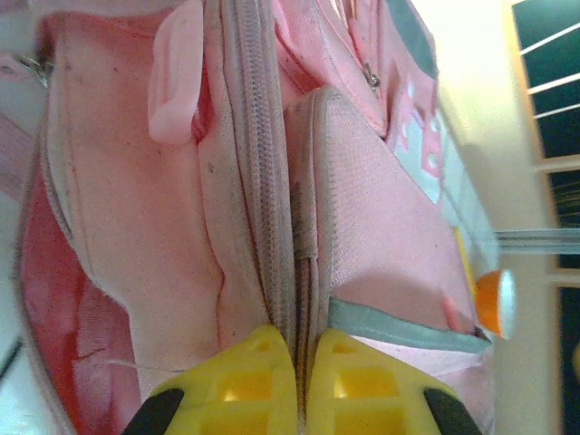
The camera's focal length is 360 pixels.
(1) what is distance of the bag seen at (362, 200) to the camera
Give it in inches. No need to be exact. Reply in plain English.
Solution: The bag seen at (362, 200) appears at a camera distance of 5 inches.
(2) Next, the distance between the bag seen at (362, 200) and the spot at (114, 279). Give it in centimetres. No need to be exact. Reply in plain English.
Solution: Measured point to point, the bag seen at (362, 200) and the spot at (114, 279) are 9 centimetres apart.
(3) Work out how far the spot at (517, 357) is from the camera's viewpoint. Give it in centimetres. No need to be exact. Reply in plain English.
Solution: Relative to the camera, the spot at (517, 357) sits at a depth of 74 centimetres.
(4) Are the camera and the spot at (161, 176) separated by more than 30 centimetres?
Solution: nope
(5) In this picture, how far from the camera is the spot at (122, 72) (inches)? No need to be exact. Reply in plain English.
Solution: The spot at (122, 72) has a depth from the camera of 5 inches.
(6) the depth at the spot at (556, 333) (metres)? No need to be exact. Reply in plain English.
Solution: The distance from the camera to the spot at (556, 333) is 0.73 metres.
